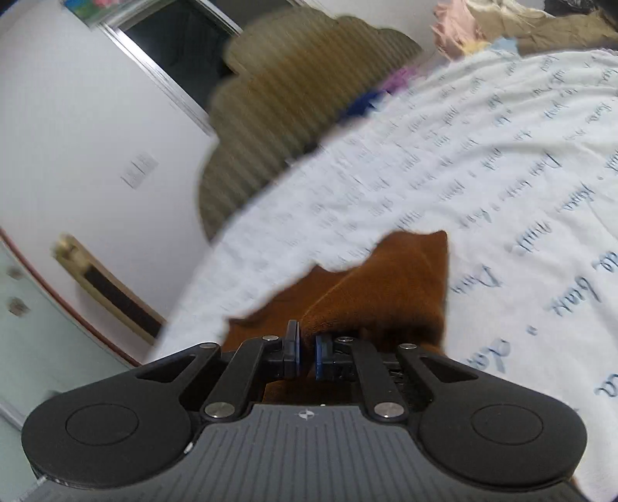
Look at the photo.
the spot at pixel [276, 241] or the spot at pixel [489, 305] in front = the spot at pixel [489, 305]
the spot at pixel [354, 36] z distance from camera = 57.1 inches
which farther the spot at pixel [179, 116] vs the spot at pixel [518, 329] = the spot at pixel [179, 116]
